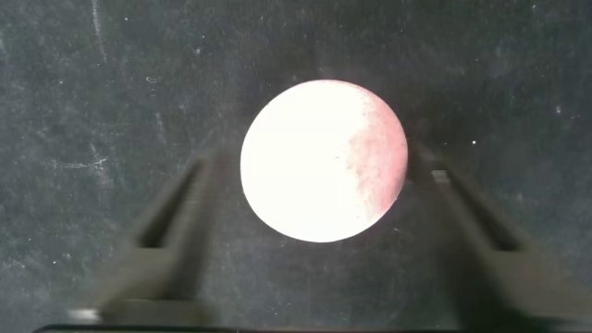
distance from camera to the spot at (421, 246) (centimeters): 17.4
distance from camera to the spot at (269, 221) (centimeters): 12.5
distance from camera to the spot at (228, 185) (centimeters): 14.7
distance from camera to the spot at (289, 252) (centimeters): 16.7
